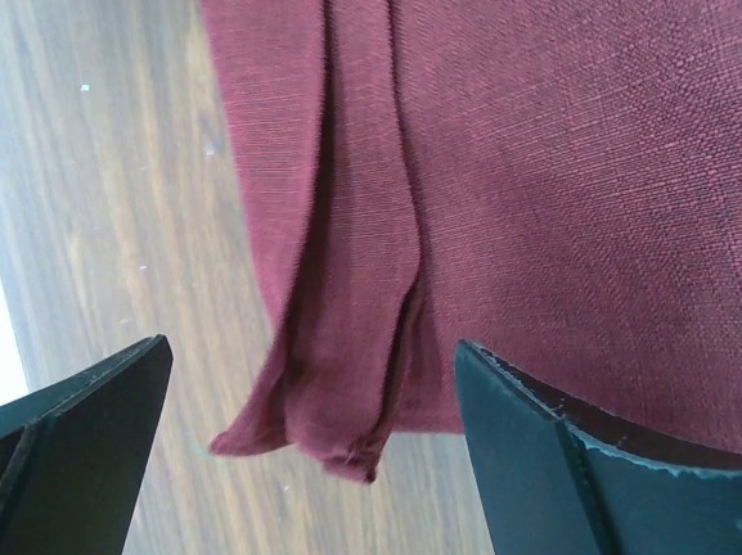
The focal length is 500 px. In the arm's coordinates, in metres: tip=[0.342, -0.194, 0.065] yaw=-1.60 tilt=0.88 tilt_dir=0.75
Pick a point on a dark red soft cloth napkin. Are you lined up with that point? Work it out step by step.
Dark red soft cloth napkin: at (489, 147)
Where the gripper would land if it went straight down: (395, 313)
Error right in the image ≈ 0.029 m
Error up in the image ≈ 0.059 m
Image right, in the arm's axes = (cos(yaw), sin(yaw)) = (cos(-1.60), sin(-1.60)) = (-0.029, -1.000)
Image up, in the arm's axes = (-sin(yaw), cos(yaw)) = (1.000, -0.029)
Move = error right × image right + error up × image up = 0.029 × (-0.029, -1.000) + 0.059 × (1.000, -0.029) = (0.058, -0.031) m
New position = tip + move = (0.342, -0.194) + (0.058, -0.031) = (0.400, -0.225) m
Distance to move = √(0.058² + (-0.031)²) = 0.066 m
Lined up (within 0.02 m)? 0.066 ≥ 0.02, so no
